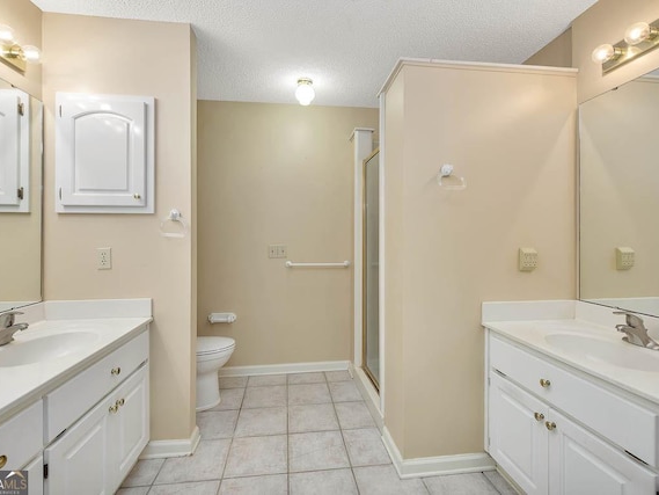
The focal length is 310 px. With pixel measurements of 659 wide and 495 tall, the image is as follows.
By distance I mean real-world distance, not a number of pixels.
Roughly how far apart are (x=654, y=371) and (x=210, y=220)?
2.93 m

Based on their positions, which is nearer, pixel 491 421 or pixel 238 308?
pixel 491 421

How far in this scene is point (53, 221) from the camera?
1684mm

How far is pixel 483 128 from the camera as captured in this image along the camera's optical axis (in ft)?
5.48

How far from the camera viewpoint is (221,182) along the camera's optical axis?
9.16ft

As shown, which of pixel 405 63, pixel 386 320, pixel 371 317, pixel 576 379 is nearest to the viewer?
pixel 576 379

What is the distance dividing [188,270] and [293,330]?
1.38m

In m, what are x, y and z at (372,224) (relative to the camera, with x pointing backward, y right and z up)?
(-2.59, 0.36, 0.19)

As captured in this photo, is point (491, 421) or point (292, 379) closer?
point (491, 421)

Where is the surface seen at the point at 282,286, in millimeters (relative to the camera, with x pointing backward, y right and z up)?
(-2892, -447, -369)

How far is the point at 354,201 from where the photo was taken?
2.92 meters

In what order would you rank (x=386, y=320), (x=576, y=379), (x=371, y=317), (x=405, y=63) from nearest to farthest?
1. (x=576, y=379)
2. (x=405, y=63)
3. (x=386, y=320)
4. (x=371, y=317)

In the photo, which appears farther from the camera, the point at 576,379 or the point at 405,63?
the point at 405,63

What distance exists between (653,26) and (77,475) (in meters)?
3.06

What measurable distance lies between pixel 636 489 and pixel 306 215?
2498 mm

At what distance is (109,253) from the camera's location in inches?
68.2

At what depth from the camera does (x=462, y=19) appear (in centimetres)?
180

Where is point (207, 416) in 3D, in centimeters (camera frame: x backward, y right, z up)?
(-220, -87, -121)

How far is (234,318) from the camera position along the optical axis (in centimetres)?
277

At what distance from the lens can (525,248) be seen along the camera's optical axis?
1719 mm

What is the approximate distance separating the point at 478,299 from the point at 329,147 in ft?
6.29

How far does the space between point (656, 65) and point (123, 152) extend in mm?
2677

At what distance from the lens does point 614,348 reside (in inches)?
55.4
